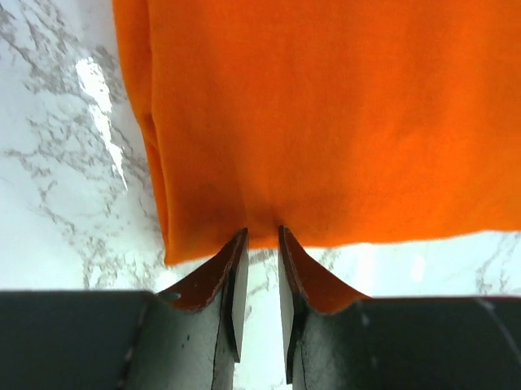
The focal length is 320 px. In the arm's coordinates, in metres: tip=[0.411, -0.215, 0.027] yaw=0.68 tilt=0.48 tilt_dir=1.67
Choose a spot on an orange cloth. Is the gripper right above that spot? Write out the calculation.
Orange cloth: at (339, 121)
Going straight down, the gripper lands at: (257, 227)
Error right in the picture: about 0.036 m
Error up in the picture: about 0.051 m
Picture right, in the arm's axes = (cos(yaw), sin(yaw)) = (cos(0.68), sin(0.68)) = (0.778, 0.629)
Picture up, in the arm's axes = (-sin(yaw), cos(yaw)) = (-0.629, 0.778)
Move = error right * picture right + error up * picture up = 0.036 * (0.778, 0.629) + 0.051 * (-0.629, 0.778) = (-0.004, 0.062) m
Goal = tip + move = (0.411, -0.215) + (-0.004, 0.062) = (0.407, -0.153) m
Distance to move = sqrt((-0.004)^2 + 0.062^2) = 0.062 m
Lined up (within 0.02 m)? 0.062 >= 0.02, so no
